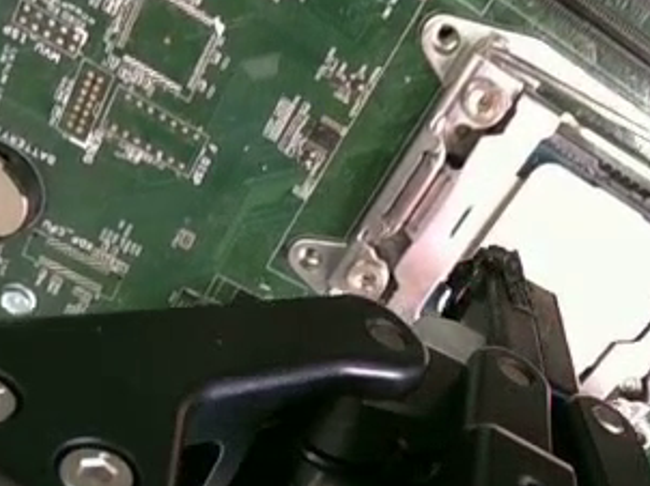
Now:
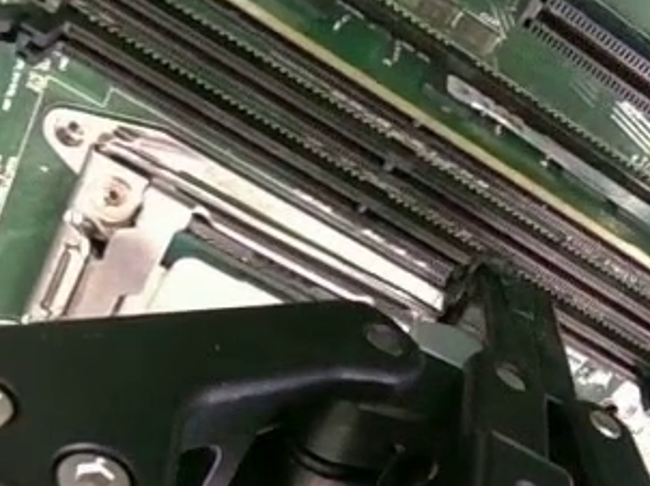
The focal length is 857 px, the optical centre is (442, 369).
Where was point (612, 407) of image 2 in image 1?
out of view
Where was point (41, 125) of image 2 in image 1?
[417, 33]
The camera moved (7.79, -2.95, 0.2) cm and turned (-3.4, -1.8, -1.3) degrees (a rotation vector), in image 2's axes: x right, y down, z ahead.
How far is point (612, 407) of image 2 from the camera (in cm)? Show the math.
In image 1: out of view, so can't triangulate
Depth ~ 19.6 cm
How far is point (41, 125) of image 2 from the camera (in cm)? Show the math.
In image 1: (417, 33)
Lens distortion: small
Corrected for the turn = (417, 33) rotated by (3.4, 1.8, 1.3) degrees = (452, -27)
Shift in x = 452 - 41 = 411 px
Pixels from centre = 452 - 442 = 10 px
Depth = (focal length * move right - pixels from centre * move ahead) / shift = (857 * 7.79 - 10 * 0.2) / 411 = (6676.03 - 2) / 411 = 6674.03 / 411 = 16.2 cm
